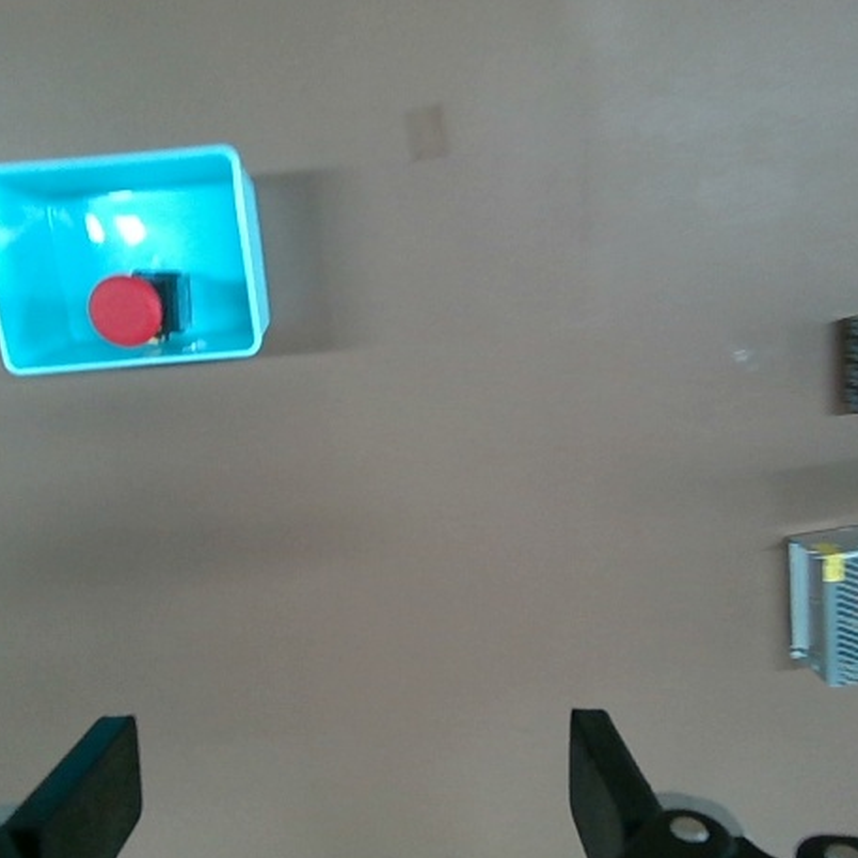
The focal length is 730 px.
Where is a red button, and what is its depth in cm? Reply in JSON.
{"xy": [125, 303], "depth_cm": 38.5}
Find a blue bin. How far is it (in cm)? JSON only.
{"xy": [66, 224], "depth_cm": 45.1}
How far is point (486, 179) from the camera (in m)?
0.444
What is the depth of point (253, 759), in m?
0.550
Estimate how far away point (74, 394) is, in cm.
47.7
